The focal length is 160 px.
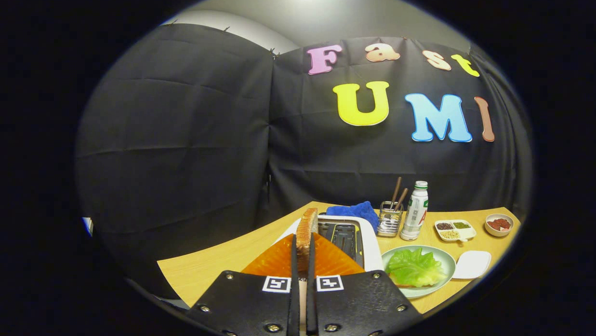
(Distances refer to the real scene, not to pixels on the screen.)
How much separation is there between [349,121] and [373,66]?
0.45 m

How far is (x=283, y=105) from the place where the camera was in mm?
951

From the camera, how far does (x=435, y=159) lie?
53.5cm

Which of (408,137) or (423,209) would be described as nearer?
(423,209)

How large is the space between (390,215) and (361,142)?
0.46 metres

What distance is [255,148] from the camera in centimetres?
92.6

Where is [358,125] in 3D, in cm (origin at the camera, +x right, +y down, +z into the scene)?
(30.7, -25.2, 73.7)

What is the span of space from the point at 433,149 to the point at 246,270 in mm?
836

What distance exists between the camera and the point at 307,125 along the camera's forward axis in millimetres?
881

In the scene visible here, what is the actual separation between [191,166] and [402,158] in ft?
3.20

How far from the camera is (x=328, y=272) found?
7.3 cm

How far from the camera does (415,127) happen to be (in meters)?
0.58

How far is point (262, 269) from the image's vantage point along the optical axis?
7.7cm

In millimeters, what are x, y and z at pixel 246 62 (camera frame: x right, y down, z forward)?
(-341, -789, 758)

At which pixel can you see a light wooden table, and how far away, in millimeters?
(209, 268), 273 millimeters

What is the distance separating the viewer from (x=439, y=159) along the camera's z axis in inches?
20.52

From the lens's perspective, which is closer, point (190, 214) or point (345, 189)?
point (190, 214)

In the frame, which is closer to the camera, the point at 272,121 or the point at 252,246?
the point at 252,246
